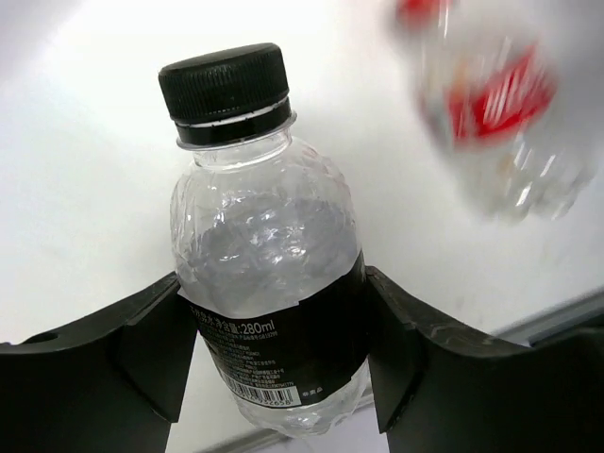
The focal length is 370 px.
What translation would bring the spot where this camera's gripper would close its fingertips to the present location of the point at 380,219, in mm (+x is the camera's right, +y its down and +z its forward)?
(70, -25, 129)

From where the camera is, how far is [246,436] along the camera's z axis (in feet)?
1.043

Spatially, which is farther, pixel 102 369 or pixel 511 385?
pixel 102 369

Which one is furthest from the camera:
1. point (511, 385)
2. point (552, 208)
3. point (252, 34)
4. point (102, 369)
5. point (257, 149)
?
point (552, 208)

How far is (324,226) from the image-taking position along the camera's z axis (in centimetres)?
10.4

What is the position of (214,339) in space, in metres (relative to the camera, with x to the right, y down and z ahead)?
(-0.024, 0.032, 0.110)

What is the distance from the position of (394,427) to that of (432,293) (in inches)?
8.76

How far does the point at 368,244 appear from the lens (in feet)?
0.926

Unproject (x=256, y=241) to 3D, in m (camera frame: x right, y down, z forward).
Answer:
(-0.010, 0.003, 0.097)

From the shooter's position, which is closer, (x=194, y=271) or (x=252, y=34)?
(x=194, y=271)

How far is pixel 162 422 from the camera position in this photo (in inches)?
4.09

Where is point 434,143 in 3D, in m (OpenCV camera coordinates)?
(0.101, -0.062, 0.267)

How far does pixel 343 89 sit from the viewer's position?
0.817 ft

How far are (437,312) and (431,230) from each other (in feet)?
0.679

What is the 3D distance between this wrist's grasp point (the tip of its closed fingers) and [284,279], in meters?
0.053

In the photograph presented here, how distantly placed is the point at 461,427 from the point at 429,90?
0.243 m

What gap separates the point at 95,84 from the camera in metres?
0.229

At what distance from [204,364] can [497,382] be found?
0.911 feet

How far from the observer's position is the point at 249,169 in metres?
0.100

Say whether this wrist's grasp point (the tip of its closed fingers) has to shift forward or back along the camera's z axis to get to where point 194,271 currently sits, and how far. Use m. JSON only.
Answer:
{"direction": "back", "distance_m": 0.047}

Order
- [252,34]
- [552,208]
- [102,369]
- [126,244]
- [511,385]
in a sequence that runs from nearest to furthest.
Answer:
[511,385] → [102,369] → [252,34] → [126,244] → [552,208]

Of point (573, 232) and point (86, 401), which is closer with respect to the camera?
point (86, 401)

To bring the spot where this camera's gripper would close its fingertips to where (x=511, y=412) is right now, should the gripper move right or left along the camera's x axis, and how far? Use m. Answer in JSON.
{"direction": "right", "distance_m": 0.035}

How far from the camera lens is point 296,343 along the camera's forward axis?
0.103 m

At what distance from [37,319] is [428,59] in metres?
0.332

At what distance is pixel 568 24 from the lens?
25.6 centimetres

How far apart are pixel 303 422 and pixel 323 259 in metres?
0.058
